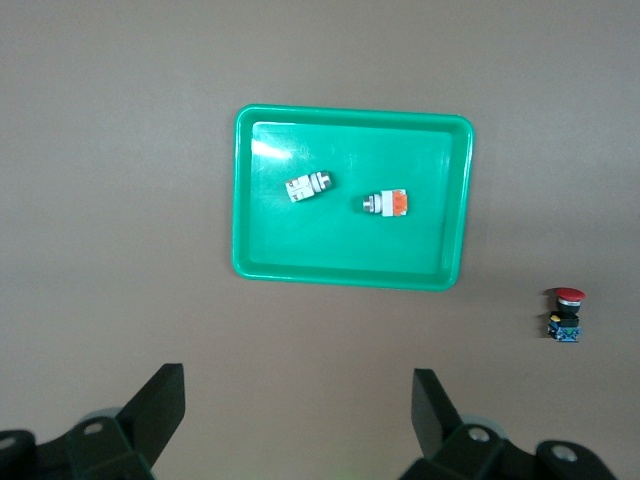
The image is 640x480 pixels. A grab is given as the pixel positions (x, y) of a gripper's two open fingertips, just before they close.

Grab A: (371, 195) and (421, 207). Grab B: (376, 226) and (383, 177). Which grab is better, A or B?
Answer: B

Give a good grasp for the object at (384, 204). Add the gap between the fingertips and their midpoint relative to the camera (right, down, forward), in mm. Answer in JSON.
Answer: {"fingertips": [[382, 184], [383, 220]], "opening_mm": 54, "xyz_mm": [88, -61, 573]}

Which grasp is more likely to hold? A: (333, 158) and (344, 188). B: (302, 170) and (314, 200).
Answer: B

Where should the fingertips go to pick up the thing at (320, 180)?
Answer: [[303, 168], [315, 201]]

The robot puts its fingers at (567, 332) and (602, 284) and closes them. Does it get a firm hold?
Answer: No

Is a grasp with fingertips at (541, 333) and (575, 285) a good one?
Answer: Yes

